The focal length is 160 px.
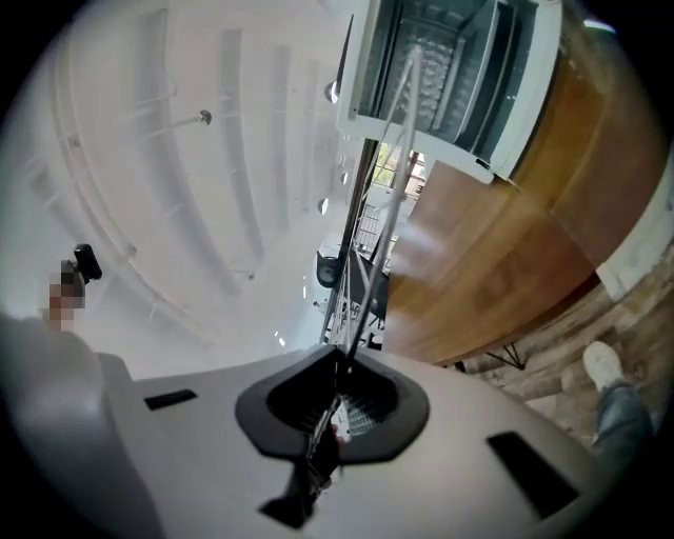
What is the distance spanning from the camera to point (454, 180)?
323 mm

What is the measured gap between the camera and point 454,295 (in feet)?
0.81

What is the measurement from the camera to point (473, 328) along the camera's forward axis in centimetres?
17.8

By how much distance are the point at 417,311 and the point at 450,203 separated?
0.925 ft

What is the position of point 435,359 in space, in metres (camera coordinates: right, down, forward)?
(0.179, 0.169, 0.237)

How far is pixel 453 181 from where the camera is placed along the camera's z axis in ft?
1.07

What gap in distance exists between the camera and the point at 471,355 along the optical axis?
0.561 feet

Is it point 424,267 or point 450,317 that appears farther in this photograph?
point 424,267

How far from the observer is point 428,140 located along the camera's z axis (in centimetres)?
16.8

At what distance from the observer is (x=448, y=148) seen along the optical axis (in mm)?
165

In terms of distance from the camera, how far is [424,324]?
31.3 centimetres

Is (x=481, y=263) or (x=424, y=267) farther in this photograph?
(x=424, y=267)

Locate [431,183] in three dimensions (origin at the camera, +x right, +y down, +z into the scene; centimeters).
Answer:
(33.1, -29.0, 47.1)

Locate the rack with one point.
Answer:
(400, 106)

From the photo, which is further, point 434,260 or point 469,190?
point 434,260

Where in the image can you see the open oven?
[532,75]

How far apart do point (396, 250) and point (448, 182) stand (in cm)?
39.6

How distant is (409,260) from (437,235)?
169 mm
